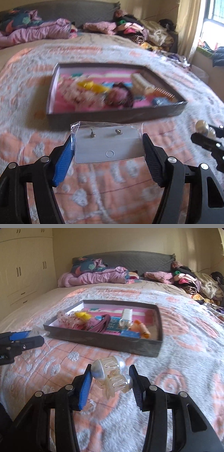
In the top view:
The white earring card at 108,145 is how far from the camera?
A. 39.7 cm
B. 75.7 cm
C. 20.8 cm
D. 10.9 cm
D
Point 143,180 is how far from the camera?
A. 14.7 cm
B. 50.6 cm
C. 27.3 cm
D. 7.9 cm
A
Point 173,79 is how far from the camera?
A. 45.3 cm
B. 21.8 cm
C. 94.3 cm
A
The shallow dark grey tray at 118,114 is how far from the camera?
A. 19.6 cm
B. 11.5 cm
A
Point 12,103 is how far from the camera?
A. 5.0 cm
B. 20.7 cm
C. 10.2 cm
B
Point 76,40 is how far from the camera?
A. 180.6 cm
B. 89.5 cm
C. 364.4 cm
B
